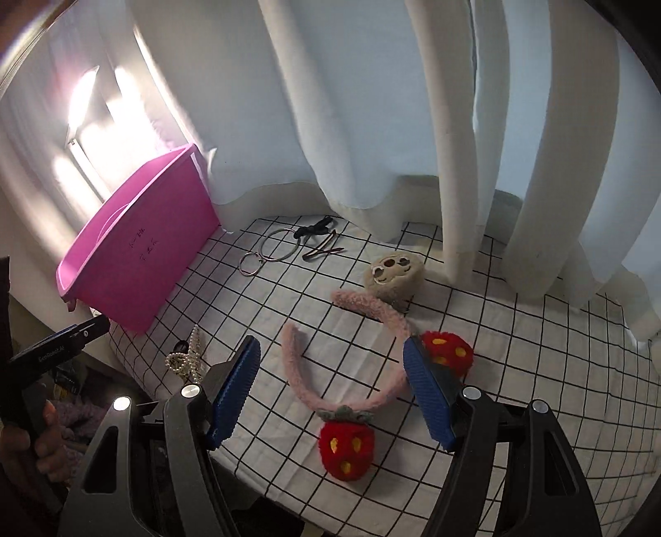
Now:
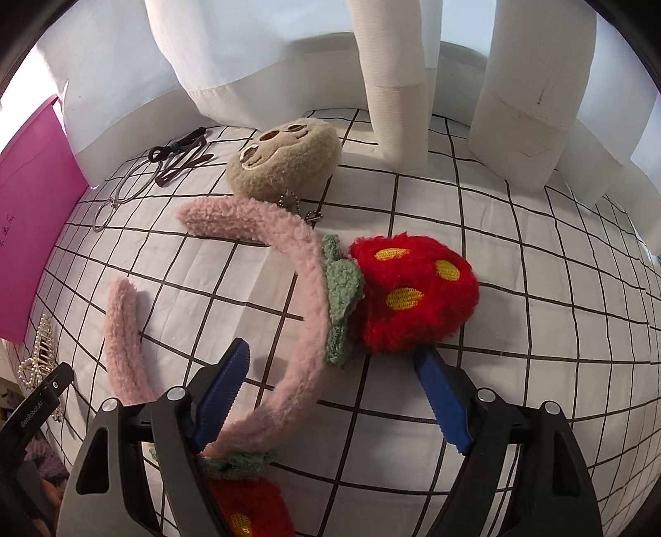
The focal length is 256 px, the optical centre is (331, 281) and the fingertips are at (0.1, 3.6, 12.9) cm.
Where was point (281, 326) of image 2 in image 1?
[384, 363]
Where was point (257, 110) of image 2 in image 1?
[375, 225]
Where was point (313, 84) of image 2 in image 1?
[410, 206]
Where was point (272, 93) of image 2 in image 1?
[385, 213]
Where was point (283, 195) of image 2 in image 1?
[394, 300]
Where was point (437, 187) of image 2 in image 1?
[472, 298]
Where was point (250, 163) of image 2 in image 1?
[379, 280]
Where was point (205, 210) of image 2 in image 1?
[351, 298]
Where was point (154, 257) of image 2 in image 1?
[308, 312]
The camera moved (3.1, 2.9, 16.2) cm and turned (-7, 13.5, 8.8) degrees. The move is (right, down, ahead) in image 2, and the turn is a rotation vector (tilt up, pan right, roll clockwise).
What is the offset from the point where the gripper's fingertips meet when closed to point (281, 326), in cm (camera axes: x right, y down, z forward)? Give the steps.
Match in image 1: (384, 363)
Lens distortion: too large to triangulate
Depth by eye: about 12.9 cm
Right of the camera = (x - centre x) * depth / focal length = (281 - 331) * 12.9 / 256 = -2.5 cm
Down from the camera = (y - centre y) * depth / focal length = (326 - 281) * 12.9 / 256 = 2.3 cm
Offset = (right, down, depth) - fingertips = (-2.5, 2.3, 12.9) - (0.1, 3.6, 12.9) = (-2.6, -1.3, 0.0) cm
Between the fingers? maybe
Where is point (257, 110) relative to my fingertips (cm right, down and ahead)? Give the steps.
Match in image 1: (375, 225)
Lens distortion: too large to triangulate
Depth by eye: about 18.1 cm
Right of the camera: about -6.5 cm
Down from the camera: about -15.0 cm
Offset = (right, down, depth) - fingertips = (-6.5, -15.0, 18.1) - (0.1, 3.6, 12.9) = (-6.6, -18.6, 5.2) cm
Between the fingers? no
